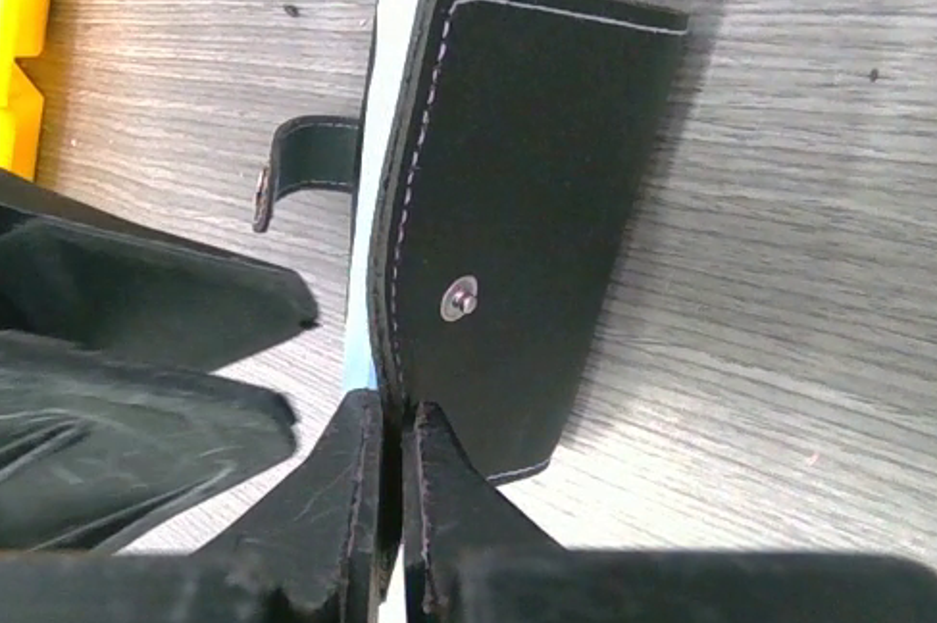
What depth direction, closer to the camera or farther from it, takes the black card holder at (541, 64) to the black strap at (314, 141)?
=> farther
Would a person carrying the black card holder at (541, 64) over to the black strap at (314, 141) have to move it toward the right or the left side of the photo?
=> left
